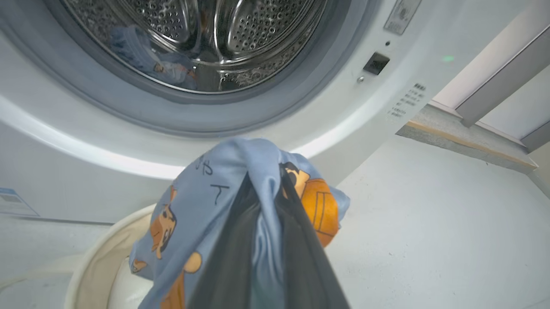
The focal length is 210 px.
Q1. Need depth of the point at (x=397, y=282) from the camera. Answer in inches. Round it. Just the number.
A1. 24

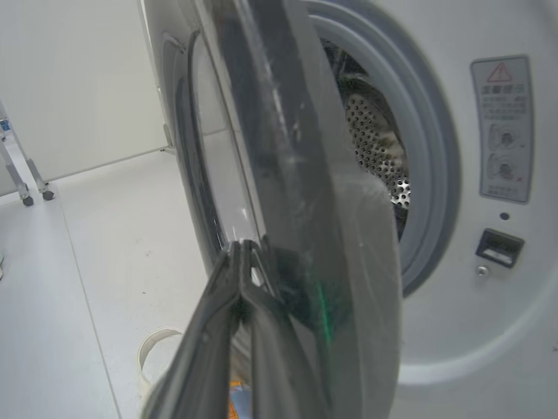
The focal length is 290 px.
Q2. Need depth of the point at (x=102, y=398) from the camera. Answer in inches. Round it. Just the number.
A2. 21

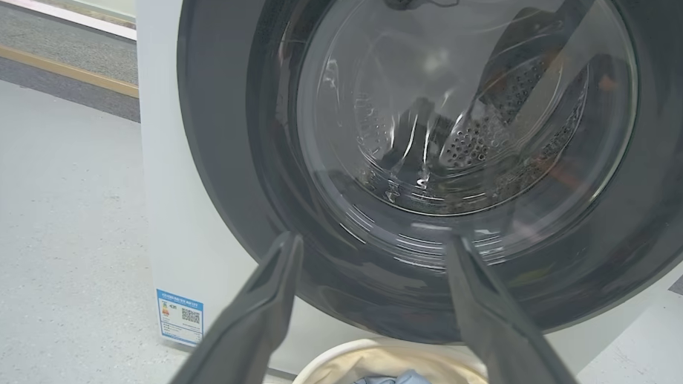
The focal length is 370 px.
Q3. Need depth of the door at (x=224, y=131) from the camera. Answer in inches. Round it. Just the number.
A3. 12

